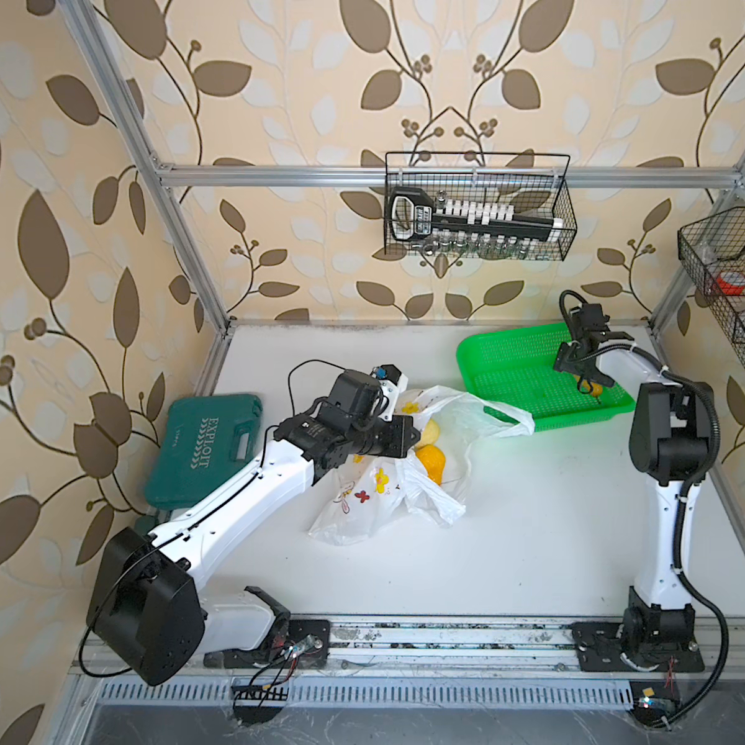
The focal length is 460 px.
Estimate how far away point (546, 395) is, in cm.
108.2
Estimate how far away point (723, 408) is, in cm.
101.6
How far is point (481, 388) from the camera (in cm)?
109.9
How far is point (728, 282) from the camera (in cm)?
82.6
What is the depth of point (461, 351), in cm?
105.7
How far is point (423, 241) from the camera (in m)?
0.895
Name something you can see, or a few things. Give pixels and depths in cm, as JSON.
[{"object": "red tape roll", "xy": [731, 283], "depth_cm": 82.8}, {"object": "black white tool set", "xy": [416, 214], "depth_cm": 85.6}]
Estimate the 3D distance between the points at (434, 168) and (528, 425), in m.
0.552
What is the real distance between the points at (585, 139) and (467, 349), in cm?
48.9
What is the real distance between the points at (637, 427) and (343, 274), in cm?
77.9
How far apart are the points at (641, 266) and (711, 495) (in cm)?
54.7
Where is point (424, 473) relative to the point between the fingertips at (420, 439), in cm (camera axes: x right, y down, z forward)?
0.5, 4.6, -6.0
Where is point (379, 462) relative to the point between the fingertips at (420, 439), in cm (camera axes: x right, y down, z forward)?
-7.2, 3.8, -0.9
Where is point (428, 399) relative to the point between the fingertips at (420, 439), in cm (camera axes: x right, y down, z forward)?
1.5, -6.6, 6.4
